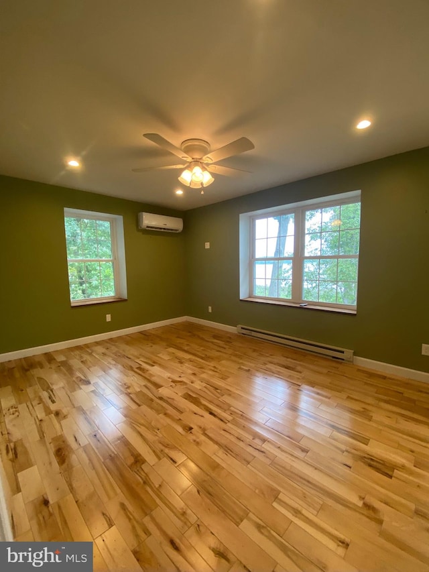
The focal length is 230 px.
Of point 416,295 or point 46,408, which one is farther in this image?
point 416,295

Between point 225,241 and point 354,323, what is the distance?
2419 millimetres

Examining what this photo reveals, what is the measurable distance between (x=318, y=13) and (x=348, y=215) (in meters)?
2.35

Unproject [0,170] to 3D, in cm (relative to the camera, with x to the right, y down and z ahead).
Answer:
(-258, -139, 275)

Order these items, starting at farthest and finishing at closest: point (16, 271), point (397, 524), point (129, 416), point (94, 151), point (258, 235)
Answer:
point (258, 235) > point (16, 271) > point (94, 151) > point (129, 416) > point (397, 524)

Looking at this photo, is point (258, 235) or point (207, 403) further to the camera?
point (258, 235)

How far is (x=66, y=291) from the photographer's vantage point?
11.4 ft

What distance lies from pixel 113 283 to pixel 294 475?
3.89 meters

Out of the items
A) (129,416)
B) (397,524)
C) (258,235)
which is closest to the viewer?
(397,524)

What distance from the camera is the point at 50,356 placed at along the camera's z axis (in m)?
3.18

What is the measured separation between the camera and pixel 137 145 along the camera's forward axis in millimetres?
2189

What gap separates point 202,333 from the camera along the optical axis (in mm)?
4164

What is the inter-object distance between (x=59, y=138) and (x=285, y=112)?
6.42ft

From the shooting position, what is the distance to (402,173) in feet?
7.96

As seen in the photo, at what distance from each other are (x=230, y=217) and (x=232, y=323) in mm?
1925

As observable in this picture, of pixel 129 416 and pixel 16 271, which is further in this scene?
pixel 16 271

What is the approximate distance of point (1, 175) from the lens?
2.89 meters

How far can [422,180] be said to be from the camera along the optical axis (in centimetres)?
232

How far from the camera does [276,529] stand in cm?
109

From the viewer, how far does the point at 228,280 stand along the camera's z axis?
4227 millimetres

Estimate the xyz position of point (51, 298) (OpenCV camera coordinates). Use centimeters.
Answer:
(-238, 18, 335)

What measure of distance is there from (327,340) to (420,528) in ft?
6.83

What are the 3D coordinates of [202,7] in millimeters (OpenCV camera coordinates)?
(-56, -1258, 1033)
